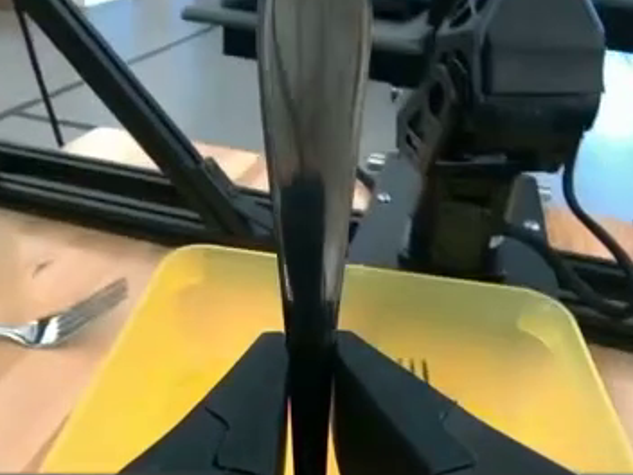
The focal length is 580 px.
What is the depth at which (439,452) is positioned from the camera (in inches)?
2.50

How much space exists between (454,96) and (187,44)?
3.681 metres

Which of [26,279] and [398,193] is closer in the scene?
[26,279]

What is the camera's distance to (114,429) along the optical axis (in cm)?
22.8

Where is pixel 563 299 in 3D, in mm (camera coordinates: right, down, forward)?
(146, 37, 362)

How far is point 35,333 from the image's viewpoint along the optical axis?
30.8cm

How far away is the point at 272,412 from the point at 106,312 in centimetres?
29.0

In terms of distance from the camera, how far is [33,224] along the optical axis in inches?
16.16

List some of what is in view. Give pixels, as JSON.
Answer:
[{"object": "dark fork", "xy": [313, 161]}]

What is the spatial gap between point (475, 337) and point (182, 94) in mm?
2791

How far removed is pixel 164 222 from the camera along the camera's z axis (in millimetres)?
395

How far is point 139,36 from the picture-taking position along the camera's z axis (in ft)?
11.651

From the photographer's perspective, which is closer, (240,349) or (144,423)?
(144,423)

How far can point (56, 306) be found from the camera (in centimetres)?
33.5

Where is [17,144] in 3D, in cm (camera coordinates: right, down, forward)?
(-24.7, -7.7, 46.0)

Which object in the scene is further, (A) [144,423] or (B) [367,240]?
(B) [367,240]

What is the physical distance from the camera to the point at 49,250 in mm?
383

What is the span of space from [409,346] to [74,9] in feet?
0.911
